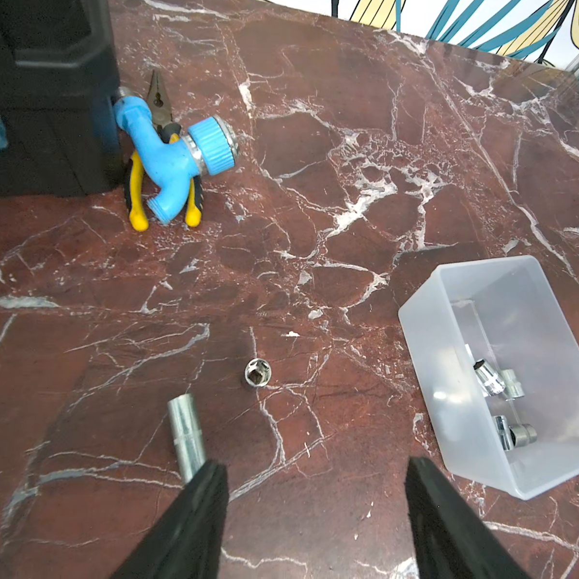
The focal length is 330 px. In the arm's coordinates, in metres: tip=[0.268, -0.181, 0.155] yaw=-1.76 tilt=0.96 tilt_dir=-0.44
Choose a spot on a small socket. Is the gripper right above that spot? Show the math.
Small socket: pixel (257, 374)
Where the gripper would land: (244, 462)
Gap right in the picture: about 0.003 m
Gap up in the picture: about 0.054 m
Picture right, in the arm's axes = (cos(yaw), sin(yaw)) = (cos(-1.76), sin(-1.76)) = (-0.188, -0.982)
Picture up, in the arm's axes = (-sin(yaw), cos(yaw)) = (0.982, -0.188)
Move = gap right * picture right + gap up * picture up = 0.003 * (-0.188, -0.982) + 0.054 * (0.982, -0.188) = (0.052, -0.013) m
New position = tip + move = (0.268, -0.181) + (0.052, -0.013) = (0.320, -0.194) m
Distance to move = sqrt(0.052^2 + (-0.013)^2) = 0.054 m
Lined up (within 0.02 m)? 0.054 >= 0.02, so no
